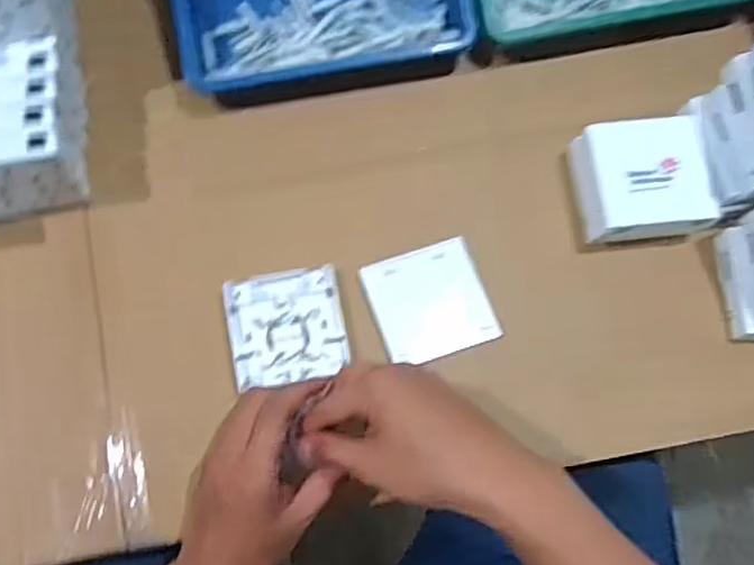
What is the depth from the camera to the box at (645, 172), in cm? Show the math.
Opposite edges: (571, 190), (708, 168)
True size across the line of sight ≈ 10.9 cm
Size in the image = √((708 - 571)² + (190 - 168)²) = 139 px
Focal length ≈ 700 px
Depth = focal length × true size / size in the image = 700 × 10.9 / 139 = 54.9 cm
